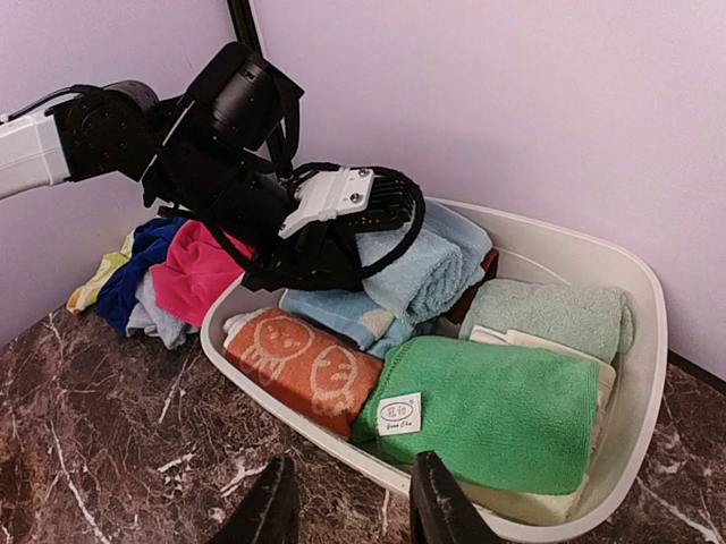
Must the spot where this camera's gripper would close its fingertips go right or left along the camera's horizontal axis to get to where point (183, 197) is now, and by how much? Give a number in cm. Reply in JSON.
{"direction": "left", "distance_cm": 11.8}

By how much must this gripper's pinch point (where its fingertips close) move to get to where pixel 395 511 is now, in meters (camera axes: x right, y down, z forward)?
(0.031, 0.121, 0.151)

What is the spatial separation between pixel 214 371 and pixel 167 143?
0.803 ft

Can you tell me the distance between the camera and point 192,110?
0.226 metres

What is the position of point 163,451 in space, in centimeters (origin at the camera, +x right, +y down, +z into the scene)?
(-17.7, 16.8, 31.0)

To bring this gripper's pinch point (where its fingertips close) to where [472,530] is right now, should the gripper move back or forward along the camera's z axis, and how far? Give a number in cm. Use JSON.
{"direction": "back", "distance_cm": 3.5}

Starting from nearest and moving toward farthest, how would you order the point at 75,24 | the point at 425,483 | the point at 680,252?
the point at 425,483, the point at 680,252, the point at 75,24

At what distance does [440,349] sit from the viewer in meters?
0.270

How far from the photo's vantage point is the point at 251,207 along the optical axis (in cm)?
26.8

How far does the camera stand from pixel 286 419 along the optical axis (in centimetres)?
23.2

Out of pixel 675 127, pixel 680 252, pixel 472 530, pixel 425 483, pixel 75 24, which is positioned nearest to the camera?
pixel 472 530

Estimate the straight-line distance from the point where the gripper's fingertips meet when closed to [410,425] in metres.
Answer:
0.147

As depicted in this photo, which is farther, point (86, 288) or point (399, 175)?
point (86, 288)

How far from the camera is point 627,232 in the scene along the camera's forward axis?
0.295 meters

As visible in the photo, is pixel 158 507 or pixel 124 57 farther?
pixel 124 57

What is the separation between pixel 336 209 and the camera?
0.841ft

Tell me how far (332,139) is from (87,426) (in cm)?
53.8

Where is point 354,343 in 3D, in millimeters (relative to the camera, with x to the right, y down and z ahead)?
(2, 58, 313)

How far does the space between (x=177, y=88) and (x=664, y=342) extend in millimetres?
751

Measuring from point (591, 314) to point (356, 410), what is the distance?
19.8 centimetres

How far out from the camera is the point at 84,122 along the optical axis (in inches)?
7.86

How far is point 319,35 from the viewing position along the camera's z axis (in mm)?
488

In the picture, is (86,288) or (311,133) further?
(311,133)

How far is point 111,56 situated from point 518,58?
0.599 meters

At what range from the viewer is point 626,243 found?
30.0 centimetres

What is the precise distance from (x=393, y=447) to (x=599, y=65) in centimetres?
33.3

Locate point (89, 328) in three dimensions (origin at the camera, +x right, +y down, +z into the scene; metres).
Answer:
(-0.387, 0.081, 0.479)
